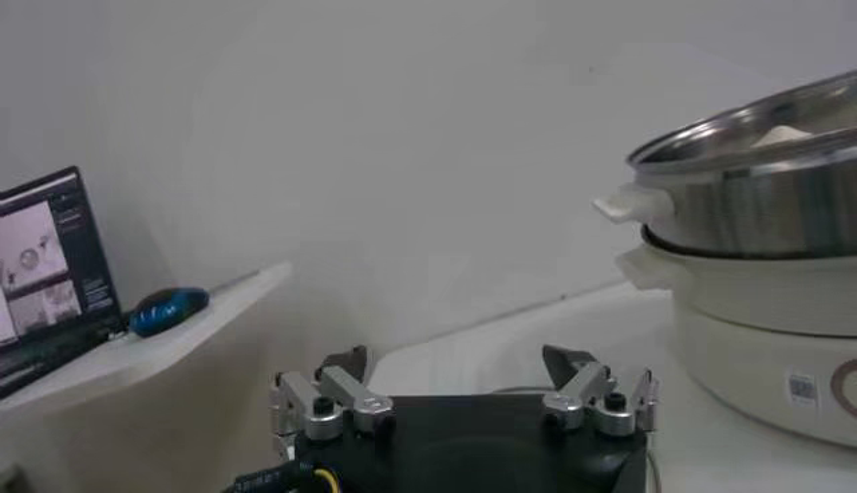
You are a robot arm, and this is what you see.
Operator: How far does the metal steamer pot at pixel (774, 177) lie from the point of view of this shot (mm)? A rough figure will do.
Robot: 263
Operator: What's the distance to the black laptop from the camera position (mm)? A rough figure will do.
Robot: 691
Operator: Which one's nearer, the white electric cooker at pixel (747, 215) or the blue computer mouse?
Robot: white electric cooker
